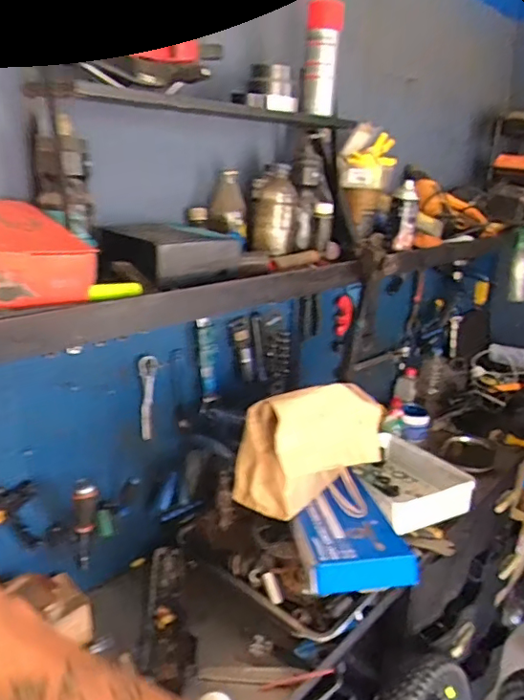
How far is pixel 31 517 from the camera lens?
0.920 metres

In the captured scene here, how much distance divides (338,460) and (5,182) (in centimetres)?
72.6

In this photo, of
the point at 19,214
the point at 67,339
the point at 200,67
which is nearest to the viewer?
the point at 67,339

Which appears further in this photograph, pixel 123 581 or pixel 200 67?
pixel 123 581

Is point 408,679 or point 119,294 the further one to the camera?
point 408,679

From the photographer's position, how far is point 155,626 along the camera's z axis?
0.980 meters

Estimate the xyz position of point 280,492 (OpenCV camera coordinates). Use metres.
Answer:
(0.033, 0.249, 0.957)

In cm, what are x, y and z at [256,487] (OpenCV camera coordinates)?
(-0.9, 24.9, 99.2)

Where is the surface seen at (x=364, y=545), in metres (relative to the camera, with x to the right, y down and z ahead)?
(0.174, 0.330, 0.921)

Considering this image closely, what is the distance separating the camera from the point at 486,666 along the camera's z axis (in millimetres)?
1889

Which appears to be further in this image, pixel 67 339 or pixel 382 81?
pixel 382 81

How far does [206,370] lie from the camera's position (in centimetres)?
111.7

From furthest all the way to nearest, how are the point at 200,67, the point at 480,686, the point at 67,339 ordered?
the point at 480,686
the point at 200,67
the point at 67,339

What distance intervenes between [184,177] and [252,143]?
0.191 m

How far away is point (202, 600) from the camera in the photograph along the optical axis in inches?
40.43

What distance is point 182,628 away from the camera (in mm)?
993

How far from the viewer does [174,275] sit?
2.651 feet

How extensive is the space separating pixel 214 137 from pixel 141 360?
44.2 cm

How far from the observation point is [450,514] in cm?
136.3

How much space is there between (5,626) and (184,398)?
770 millimetres

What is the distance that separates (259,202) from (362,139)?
41.5 centimetres

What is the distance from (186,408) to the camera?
111.9 centimetres

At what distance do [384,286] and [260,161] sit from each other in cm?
59.3
